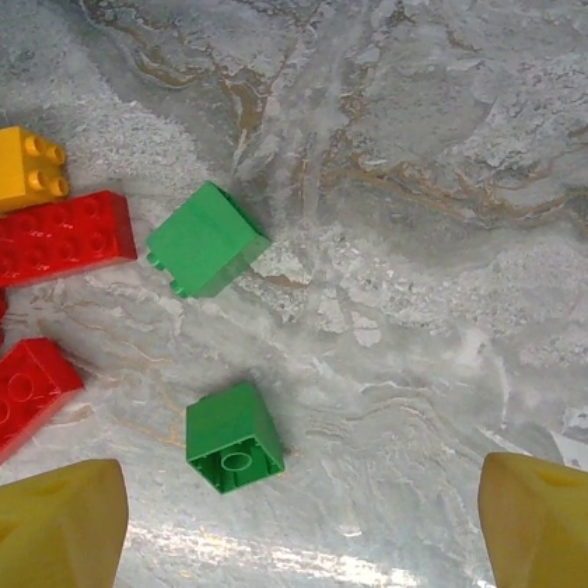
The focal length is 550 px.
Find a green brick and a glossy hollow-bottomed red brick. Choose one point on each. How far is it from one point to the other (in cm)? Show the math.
Green brick: at (209, 241), depth ≈ 22.6 cm
Glossy hollow-bottomed red brick: at (32, 381), depth ≈ 24.5 cm
Difference in the image plane ≈ 10.3 cm
Depth difference = 24.5 - 22.6 = 1.9 cm
Total distance = √(difference in the image plane² + depth difference²) = √(10.3² + 1.9²) = 10.5 cm
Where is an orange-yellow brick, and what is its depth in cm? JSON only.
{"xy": [7, 170], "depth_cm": 24.2}
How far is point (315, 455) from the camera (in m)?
0.246
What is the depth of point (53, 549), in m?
0.069
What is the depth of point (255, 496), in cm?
24.9
